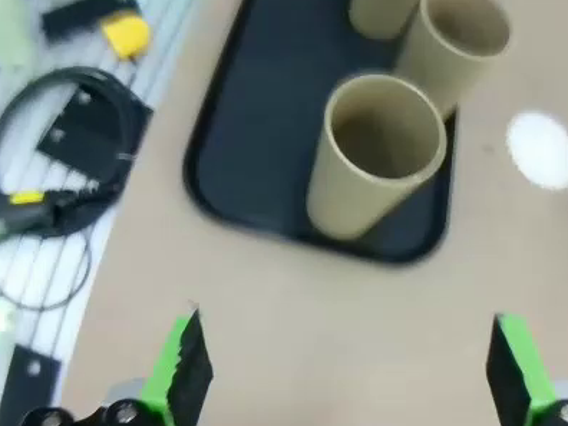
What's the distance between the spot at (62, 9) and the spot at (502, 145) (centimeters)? 63.8 cm
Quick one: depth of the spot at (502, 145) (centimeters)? 54.6 cm
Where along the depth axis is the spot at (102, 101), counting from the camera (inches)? 25.6 in
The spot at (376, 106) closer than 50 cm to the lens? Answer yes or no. yes
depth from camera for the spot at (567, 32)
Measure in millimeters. 621 mm
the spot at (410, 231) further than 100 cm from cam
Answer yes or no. no
